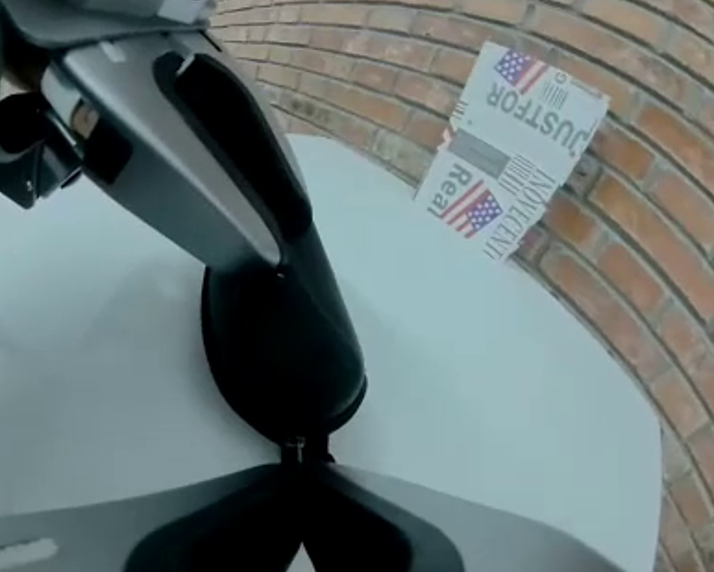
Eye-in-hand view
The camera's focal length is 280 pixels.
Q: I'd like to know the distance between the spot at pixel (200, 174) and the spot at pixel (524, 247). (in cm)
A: 45.3 centimeters
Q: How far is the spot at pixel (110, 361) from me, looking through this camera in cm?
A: 11.2 centimeters
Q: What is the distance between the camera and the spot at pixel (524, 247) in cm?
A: 41.2 centimeters
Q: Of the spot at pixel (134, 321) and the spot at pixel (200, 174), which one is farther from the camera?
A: The spot at pixel (134, 321)
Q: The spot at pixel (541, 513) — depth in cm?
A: 13.5 centimeters
